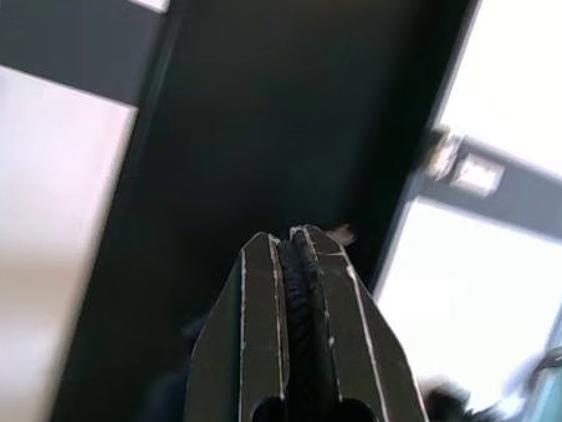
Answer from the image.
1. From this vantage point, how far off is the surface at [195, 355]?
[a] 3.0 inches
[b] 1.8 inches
[a] 3.0 inches
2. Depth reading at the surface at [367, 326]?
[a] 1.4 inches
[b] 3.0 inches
[b] 3.0 inches
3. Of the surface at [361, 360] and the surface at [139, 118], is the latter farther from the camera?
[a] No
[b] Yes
[b] Yes
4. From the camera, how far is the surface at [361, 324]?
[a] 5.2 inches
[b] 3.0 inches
[b] 3.0 inches
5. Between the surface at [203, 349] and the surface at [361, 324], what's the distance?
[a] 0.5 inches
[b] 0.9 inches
[b] 0.9 inches
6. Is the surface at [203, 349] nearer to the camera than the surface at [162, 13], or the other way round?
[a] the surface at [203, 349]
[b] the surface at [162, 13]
[a] the surface at [203, 349]
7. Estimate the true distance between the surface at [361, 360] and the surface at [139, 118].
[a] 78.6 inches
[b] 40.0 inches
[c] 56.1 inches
[b] 40.0 inches
